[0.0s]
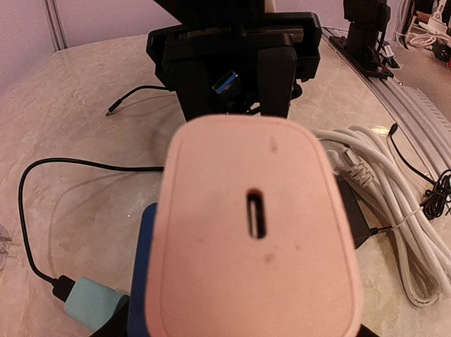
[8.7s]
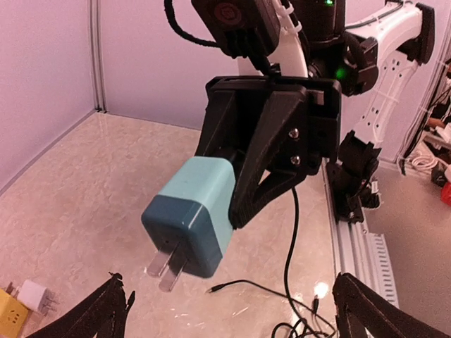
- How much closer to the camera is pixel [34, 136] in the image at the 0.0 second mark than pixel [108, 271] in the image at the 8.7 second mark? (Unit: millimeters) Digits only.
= 71
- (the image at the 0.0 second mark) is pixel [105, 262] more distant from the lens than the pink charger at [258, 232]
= yes
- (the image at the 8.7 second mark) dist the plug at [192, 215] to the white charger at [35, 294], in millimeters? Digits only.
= 343
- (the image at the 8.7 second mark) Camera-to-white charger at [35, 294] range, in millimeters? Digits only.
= 248
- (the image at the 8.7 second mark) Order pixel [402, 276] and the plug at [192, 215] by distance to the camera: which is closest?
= plug at [192, 215]
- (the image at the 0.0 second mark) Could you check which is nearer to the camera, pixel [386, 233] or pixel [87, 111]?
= pixel [386, 233]
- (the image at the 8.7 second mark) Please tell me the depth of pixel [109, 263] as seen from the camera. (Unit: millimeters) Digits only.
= 344
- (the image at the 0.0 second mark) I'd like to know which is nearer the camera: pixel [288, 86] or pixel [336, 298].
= pixel [336, 298]
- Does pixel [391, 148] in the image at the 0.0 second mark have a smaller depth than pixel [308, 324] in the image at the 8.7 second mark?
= yes
